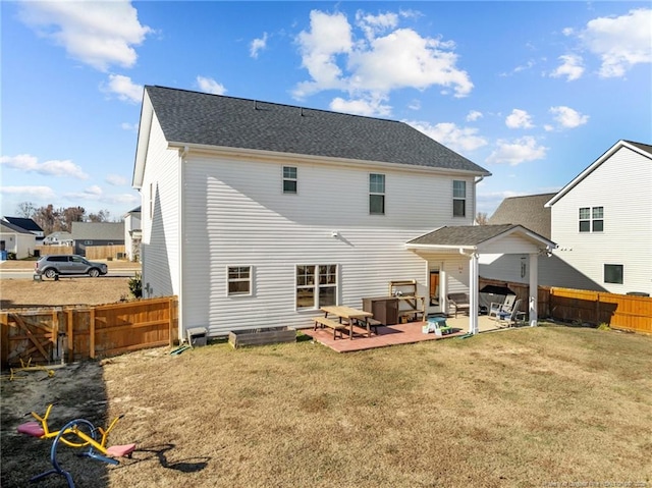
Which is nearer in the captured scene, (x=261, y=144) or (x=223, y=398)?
(x=223, y=398)

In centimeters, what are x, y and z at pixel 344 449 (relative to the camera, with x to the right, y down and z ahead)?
(28, 302, 547)

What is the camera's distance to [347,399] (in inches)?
288

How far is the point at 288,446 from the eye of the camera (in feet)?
18.2

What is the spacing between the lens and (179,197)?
36.9 feet

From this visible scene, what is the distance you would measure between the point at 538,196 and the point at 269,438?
28.7 metres

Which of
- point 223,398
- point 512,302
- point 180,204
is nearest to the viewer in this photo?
point 223,398

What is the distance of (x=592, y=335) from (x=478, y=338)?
176 inches

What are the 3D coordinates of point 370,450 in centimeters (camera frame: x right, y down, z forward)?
(65, 303, 545)

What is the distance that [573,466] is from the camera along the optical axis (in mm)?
5090

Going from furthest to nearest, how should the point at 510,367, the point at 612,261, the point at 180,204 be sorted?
the point at 612,261 > the point at 180,204 > the point at 510,367

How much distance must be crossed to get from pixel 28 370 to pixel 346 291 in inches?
369

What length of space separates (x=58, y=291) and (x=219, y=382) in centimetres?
2084

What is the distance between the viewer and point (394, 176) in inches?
576

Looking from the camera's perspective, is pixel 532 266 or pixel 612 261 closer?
pixel 532 266

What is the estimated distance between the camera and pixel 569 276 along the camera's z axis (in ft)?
70.3

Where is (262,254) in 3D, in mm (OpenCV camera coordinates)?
(-2123, 340, 12414)

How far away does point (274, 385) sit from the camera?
805cm

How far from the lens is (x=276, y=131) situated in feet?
45.4

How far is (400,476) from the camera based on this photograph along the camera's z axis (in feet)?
15.8

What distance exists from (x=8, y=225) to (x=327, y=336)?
2325 inches

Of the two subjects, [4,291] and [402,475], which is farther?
[4,291]

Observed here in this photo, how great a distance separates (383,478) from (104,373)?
7386 mm
